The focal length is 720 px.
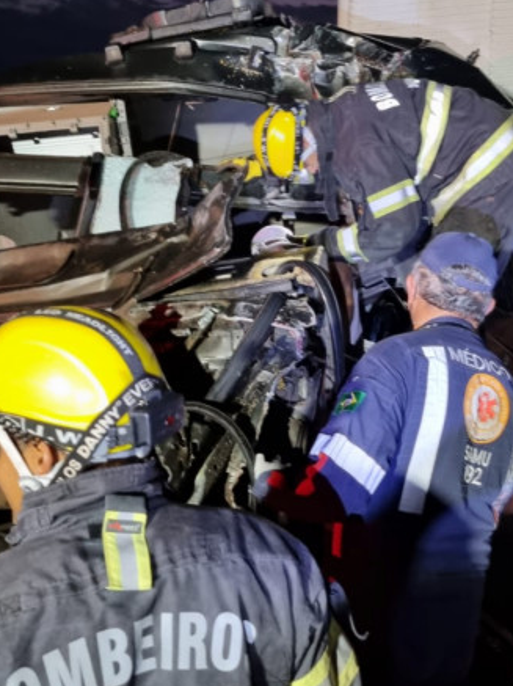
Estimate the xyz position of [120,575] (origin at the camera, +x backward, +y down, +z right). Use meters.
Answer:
(-1.16, 0.36, -0.21)

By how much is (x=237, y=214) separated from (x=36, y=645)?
10.6ft

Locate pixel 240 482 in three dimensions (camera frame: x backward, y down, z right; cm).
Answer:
(-254, 48, -5)

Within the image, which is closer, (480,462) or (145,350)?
(145,350)

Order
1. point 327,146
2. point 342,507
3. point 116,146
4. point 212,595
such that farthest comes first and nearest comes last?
point 116,146 > point 327,146 > point 342,507 > point 212,595

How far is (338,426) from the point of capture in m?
2.05

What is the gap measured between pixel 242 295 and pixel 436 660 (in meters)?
1.53

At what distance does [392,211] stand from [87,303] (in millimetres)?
1413

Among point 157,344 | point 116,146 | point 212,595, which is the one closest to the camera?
point 212,595

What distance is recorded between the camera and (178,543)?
4.00ft

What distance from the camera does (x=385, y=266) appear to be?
11.2ft

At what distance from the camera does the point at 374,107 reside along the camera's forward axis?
347cm

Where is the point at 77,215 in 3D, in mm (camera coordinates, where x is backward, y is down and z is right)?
(-3705, -633, -880)

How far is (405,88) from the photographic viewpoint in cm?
354

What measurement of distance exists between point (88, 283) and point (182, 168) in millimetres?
949

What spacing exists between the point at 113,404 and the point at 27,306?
2.04 m

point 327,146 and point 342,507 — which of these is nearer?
point 342,507

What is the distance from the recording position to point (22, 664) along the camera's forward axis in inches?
43.2

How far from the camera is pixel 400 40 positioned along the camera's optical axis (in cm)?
502

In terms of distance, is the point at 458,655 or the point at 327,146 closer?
the point at 458,655

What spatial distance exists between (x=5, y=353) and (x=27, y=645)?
1.68 feet

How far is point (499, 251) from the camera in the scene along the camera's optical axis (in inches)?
140

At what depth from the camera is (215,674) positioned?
122cm
